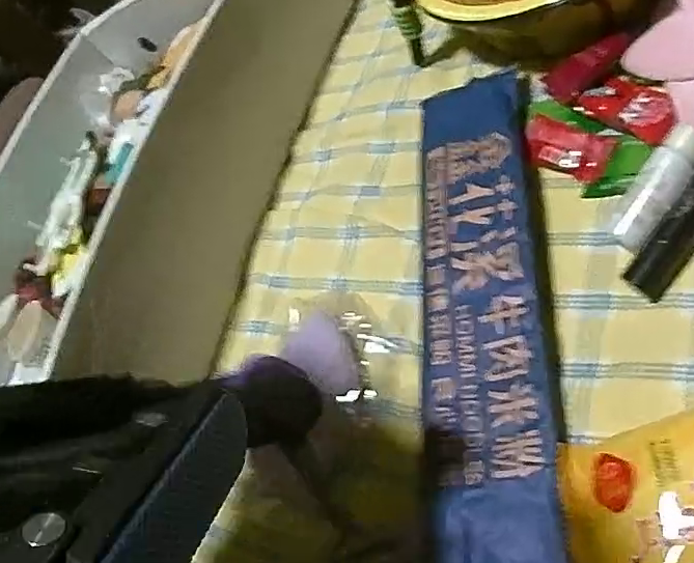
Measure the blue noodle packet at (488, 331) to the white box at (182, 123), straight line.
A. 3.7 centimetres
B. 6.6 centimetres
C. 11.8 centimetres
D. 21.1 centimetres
D
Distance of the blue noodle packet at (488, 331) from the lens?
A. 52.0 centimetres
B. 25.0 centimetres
B
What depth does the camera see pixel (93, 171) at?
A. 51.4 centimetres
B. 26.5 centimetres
A
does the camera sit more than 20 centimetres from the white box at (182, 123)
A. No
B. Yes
B
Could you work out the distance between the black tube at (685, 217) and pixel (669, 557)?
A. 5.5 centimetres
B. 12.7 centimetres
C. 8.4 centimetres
B
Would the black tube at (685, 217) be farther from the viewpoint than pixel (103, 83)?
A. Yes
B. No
B
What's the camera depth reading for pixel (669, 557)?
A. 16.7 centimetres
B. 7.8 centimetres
A
